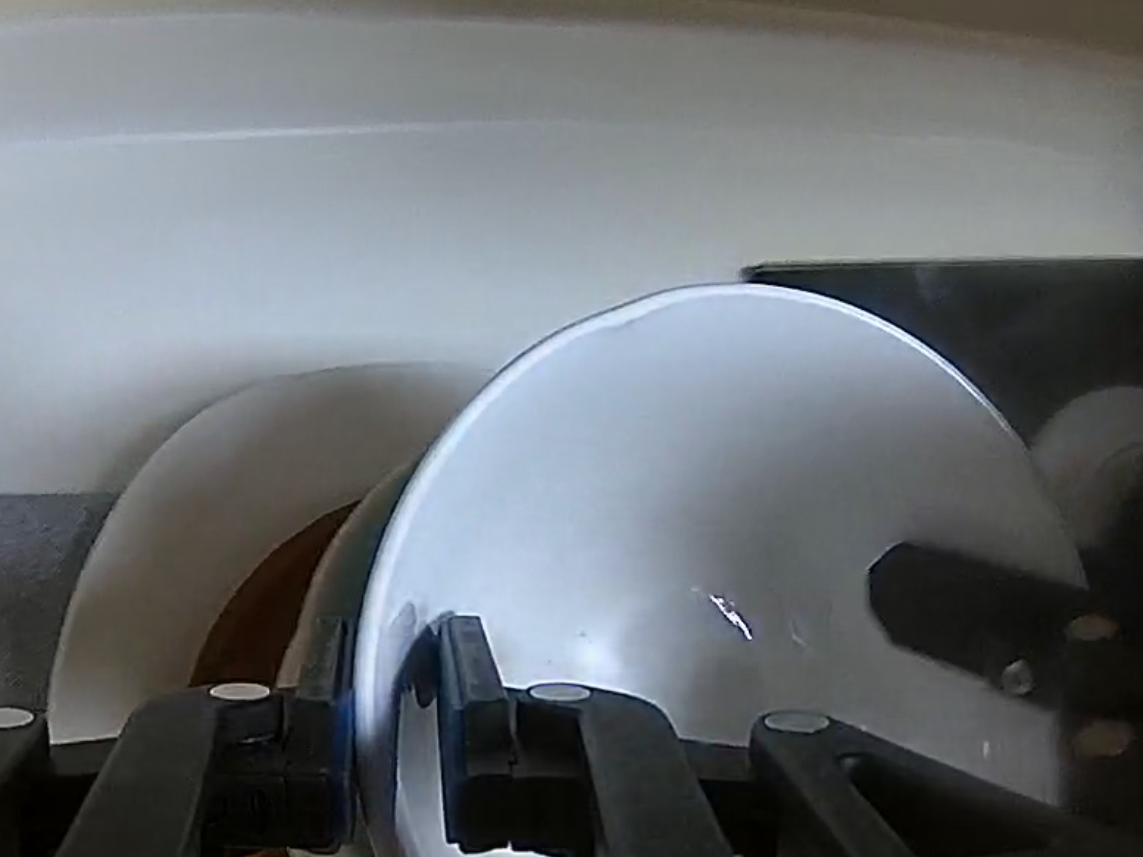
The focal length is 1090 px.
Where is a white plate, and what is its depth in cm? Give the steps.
Pixel: (283, 452)
Edge pixels: (161, 444), (267, 553)
Apparent size = sqrt((267 - 161)**2 + (553 - 444)**2) = 152 px
Physical size ~ 3.7 cm
Depth = focal length * physical size / apparent size = 1090 * 3.7 / 152 = 26.5 cm
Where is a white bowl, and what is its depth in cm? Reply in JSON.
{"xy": [667, 506], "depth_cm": 17.3}
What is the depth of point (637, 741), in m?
0.09
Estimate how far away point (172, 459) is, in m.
0.26
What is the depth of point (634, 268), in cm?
38.2
